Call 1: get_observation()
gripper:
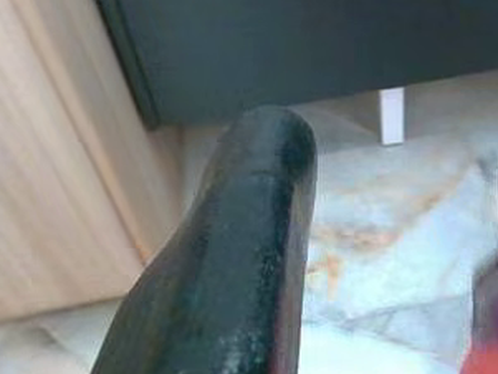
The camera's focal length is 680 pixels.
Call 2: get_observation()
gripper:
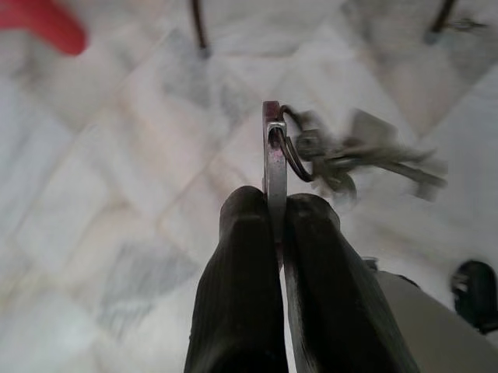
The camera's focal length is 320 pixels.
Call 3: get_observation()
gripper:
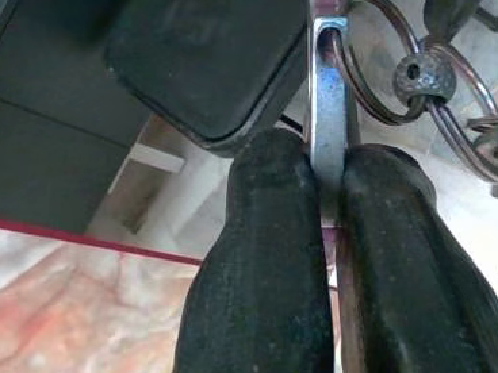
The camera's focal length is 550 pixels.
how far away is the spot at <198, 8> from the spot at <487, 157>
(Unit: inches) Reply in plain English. Straight-line distance, the spot at <487, 157> to the spot at <198, 8>: 30.5 in.
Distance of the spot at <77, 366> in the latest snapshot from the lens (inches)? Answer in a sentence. From where the picture was taken, the spot at <77, 366> in the latest snapshot is about 16.9 in away.
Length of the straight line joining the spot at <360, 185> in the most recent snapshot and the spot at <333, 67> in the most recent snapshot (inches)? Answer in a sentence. The spot at <333, 67> in the most recent snapshot lies at a distance from the spot at <360, 185> in the most recent snapshot of about 0.9 in.
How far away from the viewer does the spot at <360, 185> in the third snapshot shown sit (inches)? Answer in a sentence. From the look of it, the spot at <360, 185> in the third snapshot shown is 3.1 in from the camera.
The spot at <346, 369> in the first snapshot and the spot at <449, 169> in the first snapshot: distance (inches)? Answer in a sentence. The distance separating the spot at <346, 369> in the first snapshot and the spot at <449, 169> in the first snapshot is roughly 14.5 in.
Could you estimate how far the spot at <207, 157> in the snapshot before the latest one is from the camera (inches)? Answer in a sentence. The scene depth at the spot at <207, 157> in the snapshot before the latest one is 26.4 in.
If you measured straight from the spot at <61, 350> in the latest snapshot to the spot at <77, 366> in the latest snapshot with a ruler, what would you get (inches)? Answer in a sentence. The spot at <77, 366> in the latest snapshot lies at a distance from the spot at <61, 350> in the latest snapshot of about 0.9 in.
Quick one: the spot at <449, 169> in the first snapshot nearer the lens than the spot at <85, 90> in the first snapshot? No
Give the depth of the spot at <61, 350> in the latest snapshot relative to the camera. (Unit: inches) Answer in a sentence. The camera is separated from the spot at <61, 350> in the latest snapshot by 16.3 in.
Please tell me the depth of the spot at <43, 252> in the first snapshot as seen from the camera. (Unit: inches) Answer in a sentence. Seen from the camera, the spot at <43, 252> in the first snapshot lies at a depth of 32.8 in.
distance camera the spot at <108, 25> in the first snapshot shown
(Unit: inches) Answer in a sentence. In camera coordinates, the spot at <108, 25> in the first snapshot shown has a depth of 31.3 in.
